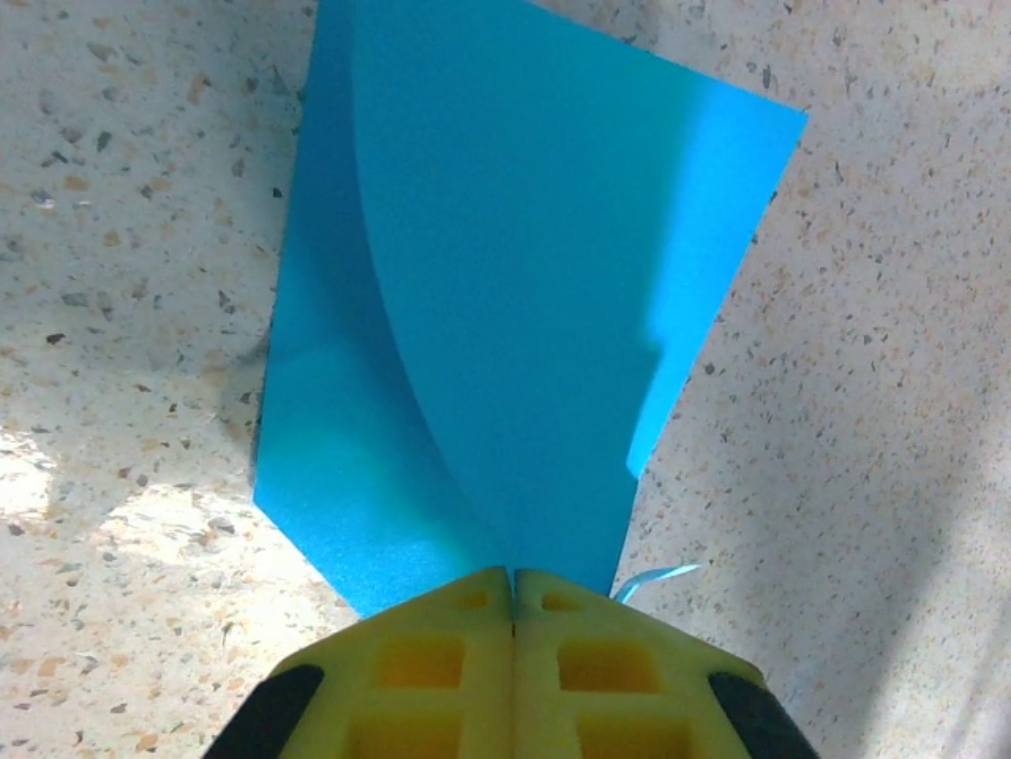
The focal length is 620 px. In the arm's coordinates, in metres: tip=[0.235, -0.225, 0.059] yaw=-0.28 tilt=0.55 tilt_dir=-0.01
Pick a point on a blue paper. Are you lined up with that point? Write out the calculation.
Blue paper: pixel (528, 198)
Where the gripper would land: (402, 476)
Gap right in the image ≈ 0.031 m
Gap up in the image ≈ 0.057 m
Image right, in the arm's axes = (cos(yaw), sin(yaw)) = (cos(-0.28), sin(-0.28)) = (0.961, -0.276)
Image up, in the arm's axes = (-sin(yaw), cos(yaw)) = (0.276, 0.961)
Move = gap right × image right + gap up × image up = 0.031 × (0.961, -0.276) + 0.057 × (0.276, 0.961) = (0.046, 0.046) m
Goal = tip + move = (0.235, -0.225) + (0.046, 0.046) = (0.281, -0.179) m
Length of the move = √(0.046² + 0.046²) = 0.065 m
Lined up (within 0.02 m)? 0.065 ≥ 0.02, so no
